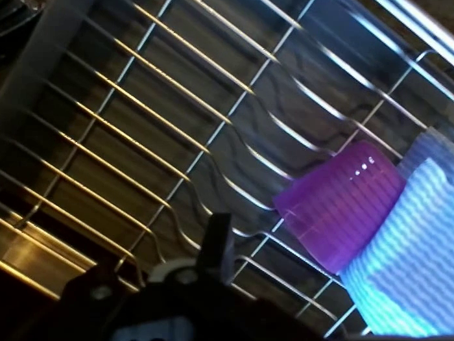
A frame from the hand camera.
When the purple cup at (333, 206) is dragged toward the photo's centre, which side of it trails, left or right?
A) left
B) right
B

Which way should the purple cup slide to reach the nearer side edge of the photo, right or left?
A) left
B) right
B

